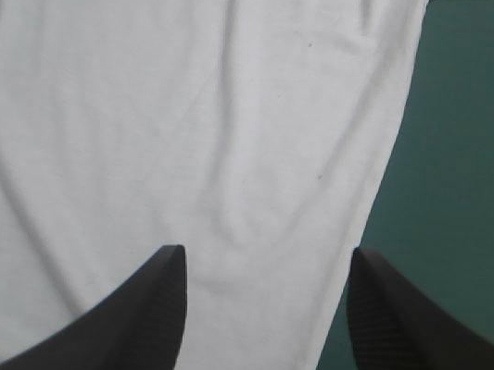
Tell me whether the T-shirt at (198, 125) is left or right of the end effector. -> left
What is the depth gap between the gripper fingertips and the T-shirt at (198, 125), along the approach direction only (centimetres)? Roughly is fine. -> 22 cm
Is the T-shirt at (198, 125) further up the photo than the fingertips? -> yes
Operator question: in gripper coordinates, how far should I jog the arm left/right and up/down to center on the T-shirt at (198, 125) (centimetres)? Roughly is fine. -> left 5 cm and down 2 cm
